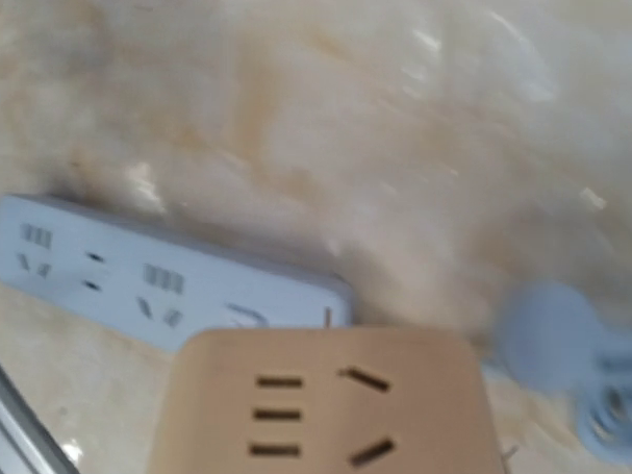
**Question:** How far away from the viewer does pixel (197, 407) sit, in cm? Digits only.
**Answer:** 8.1

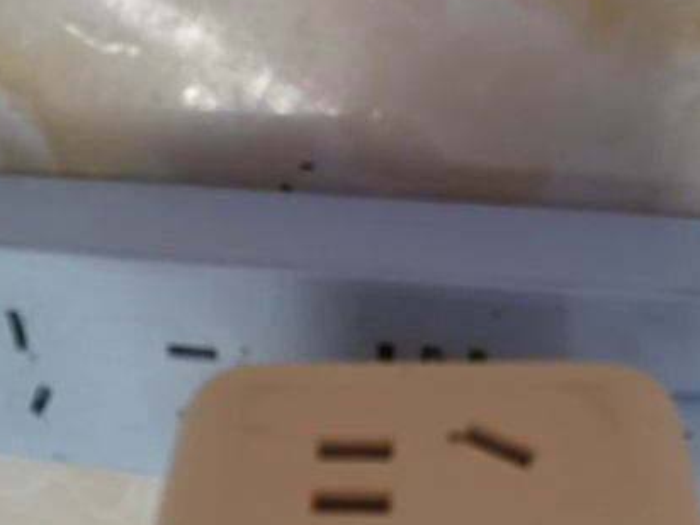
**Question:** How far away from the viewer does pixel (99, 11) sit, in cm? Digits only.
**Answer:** 13.0

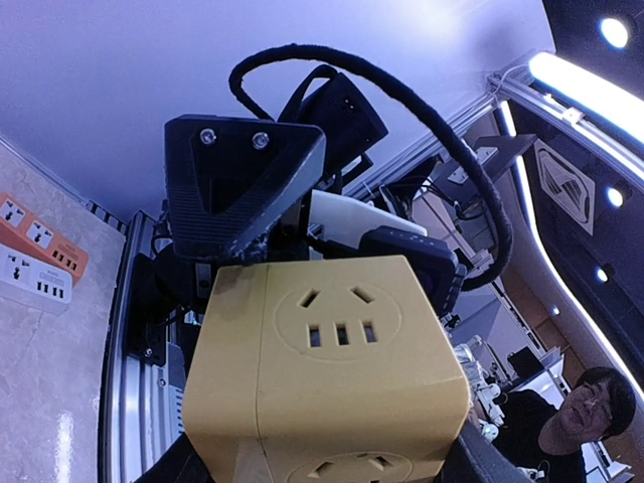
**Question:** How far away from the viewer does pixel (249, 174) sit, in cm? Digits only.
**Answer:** 12.9

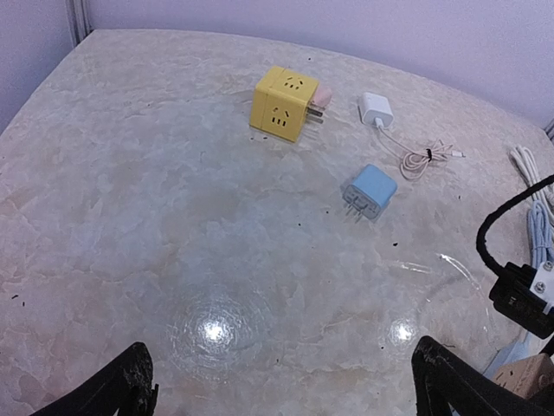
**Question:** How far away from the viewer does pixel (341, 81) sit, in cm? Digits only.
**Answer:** 45.3

